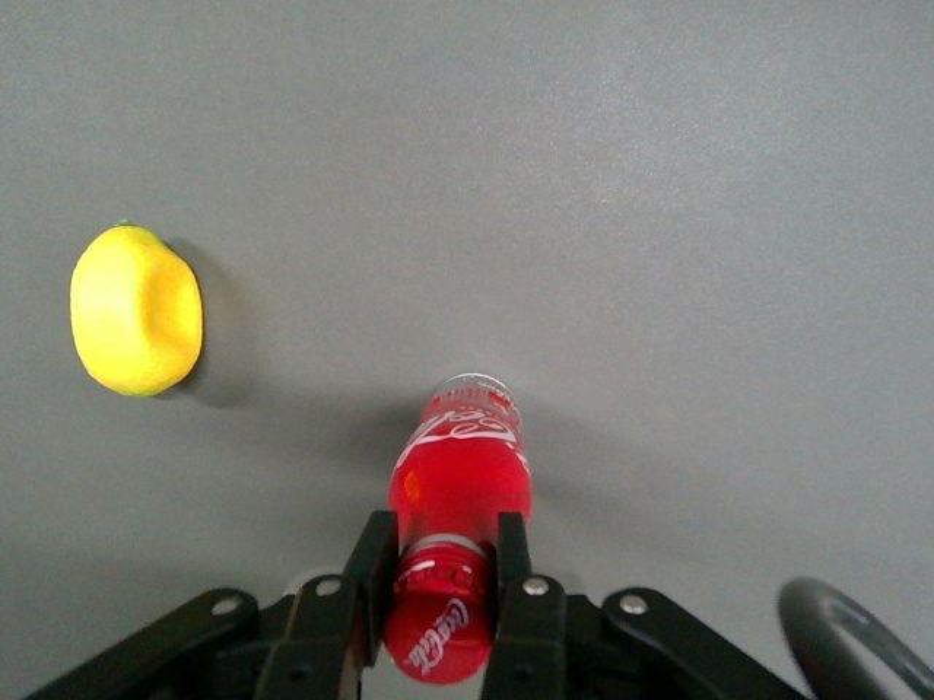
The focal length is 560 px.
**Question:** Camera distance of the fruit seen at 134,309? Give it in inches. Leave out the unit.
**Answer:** 10.1

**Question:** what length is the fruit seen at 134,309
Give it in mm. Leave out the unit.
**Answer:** 83

